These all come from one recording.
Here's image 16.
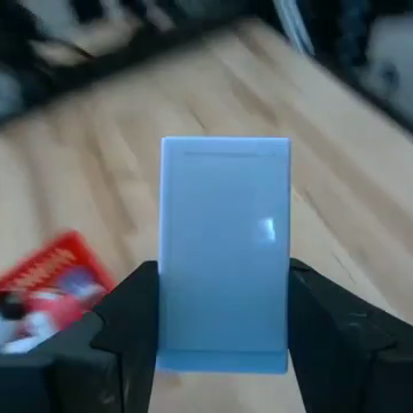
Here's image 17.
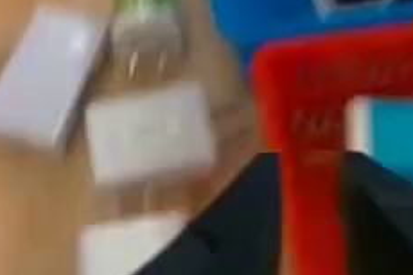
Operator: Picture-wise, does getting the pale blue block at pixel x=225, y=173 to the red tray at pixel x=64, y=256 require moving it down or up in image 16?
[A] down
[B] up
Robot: [A] down
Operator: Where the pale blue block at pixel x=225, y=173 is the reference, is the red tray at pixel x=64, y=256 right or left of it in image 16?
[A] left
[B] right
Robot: [A] left
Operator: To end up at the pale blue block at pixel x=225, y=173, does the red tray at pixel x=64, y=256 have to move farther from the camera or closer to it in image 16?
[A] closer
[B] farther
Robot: [A] closer
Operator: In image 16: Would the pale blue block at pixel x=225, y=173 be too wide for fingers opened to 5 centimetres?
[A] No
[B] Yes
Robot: [A] No
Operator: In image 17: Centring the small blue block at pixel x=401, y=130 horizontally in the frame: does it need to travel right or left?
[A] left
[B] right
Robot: [A] left
